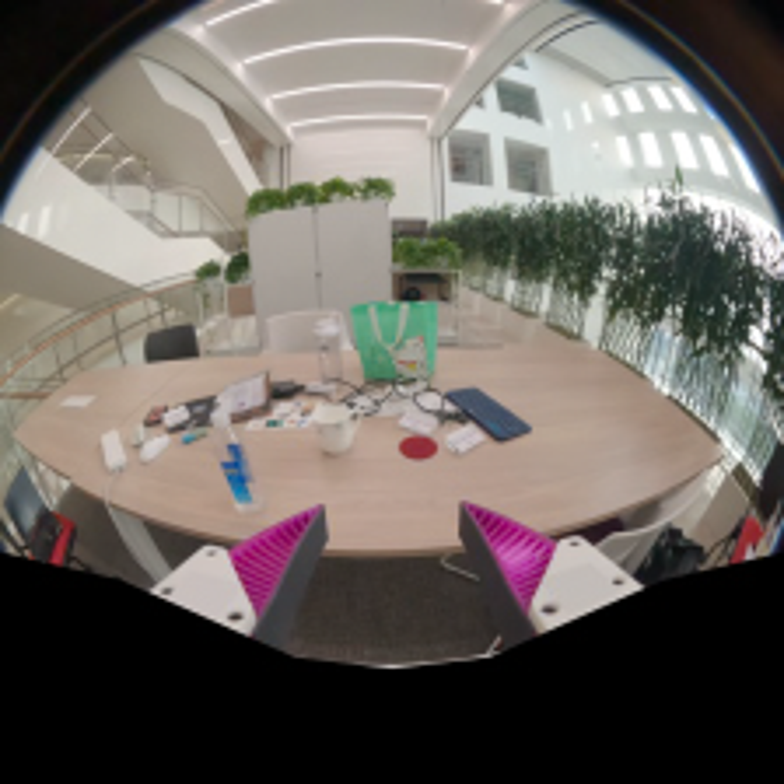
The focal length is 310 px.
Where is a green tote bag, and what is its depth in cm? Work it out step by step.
Location: (383, 341)
Edge pixels: (355, 341), (435, 341)
Size in the image = 435 - 355 = 80 px
Actual size ≈ 26.8 cm
Depth = focal length · actual size / size in the image = 310 · 26.8 / 80 = 103.8 cm
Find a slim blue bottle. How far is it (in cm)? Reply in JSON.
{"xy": [239, 474], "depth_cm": 47.9}
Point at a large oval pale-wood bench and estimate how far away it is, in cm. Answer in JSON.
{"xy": [526, 474], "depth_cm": 61.0}
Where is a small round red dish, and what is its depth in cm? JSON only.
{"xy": [418, 446], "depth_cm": 72.0}
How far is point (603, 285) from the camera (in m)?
2.283
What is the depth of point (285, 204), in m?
2.713
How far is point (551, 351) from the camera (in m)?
1.354
